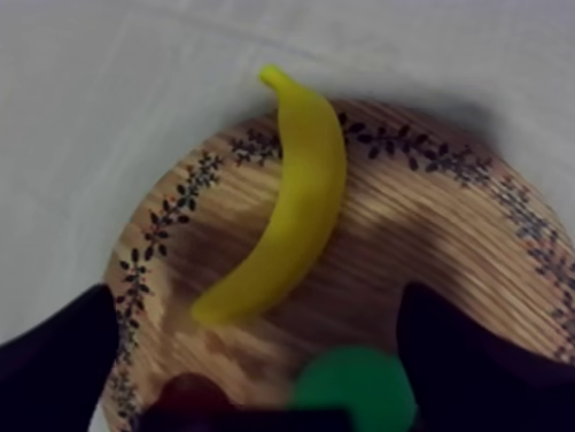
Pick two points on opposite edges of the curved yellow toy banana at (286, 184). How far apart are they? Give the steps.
True size ≈ 12.5 cm
Endpoints: (248, 317), (314, 92)
Size in pixels = √((314 - 248)² + (317 - 92)²) = 234 px
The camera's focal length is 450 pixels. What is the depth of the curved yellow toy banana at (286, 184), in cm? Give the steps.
Distance from the camera = focal length × true size / size in pixels = 450 × 12.5 / 234 = 24.0 cm
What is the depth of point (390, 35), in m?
0.251
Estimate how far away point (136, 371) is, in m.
0.265
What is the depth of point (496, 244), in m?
0.222
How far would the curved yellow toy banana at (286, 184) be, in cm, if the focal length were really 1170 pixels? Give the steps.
Distance from the camera = focal length × true size / size in pixels = 1170 × 12.5 / 234 = 62.5 cm
